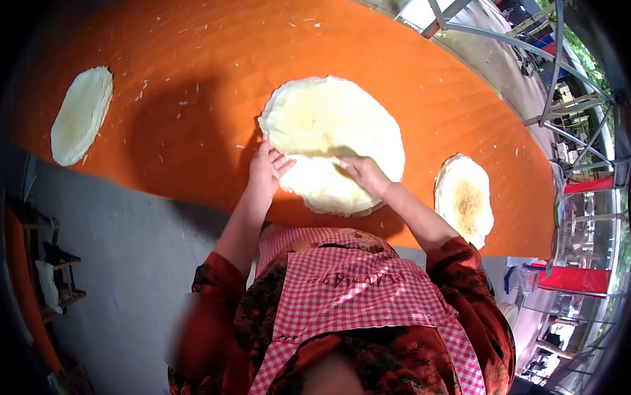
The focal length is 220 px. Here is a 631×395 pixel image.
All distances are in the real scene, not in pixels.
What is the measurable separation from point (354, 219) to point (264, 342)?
18.27 inches

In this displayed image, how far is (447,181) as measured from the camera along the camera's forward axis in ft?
2.197

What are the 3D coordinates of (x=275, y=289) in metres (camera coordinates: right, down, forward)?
(-0.054, 0.125, 0.271)

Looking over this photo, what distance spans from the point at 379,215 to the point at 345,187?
133mm

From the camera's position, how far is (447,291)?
238 mm

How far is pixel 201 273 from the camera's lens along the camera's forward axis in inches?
12.91

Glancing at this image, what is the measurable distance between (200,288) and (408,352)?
0.320 meters

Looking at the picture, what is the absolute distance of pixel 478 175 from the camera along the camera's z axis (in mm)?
737

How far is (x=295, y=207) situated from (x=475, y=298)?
45.7 cm

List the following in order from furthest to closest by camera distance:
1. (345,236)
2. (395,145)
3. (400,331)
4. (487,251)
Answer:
(487,251), (395,145), (345,236), (400,331)

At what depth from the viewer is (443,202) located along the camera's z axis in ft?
2.189

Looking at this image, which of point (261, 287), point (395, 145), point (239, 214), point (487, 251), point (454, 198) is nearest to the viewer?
point (261, 287)

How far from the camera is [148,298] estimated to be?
46.87 inches

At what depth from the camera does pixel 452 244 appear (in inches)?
13.63

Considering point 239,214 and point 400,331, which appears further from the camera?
point 239,214

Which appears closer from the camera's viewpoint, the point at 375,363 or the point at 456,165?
the point at 375,363

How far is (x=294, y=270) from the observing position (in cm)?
29.3

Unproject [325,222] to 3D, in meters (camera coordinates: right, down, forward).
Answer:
(0.028, 0.068, 0.595)

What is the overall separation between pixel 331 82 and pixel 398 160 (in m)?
0.310

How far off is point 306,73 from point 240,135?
0.278 m

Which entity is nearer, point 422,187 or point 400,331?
point 400,331

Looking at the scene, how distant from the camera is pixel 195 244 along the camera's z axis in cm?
118.0

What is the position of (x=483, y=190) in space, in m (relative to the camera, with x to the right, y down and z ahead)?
(0.748, -0.033, 0.745)
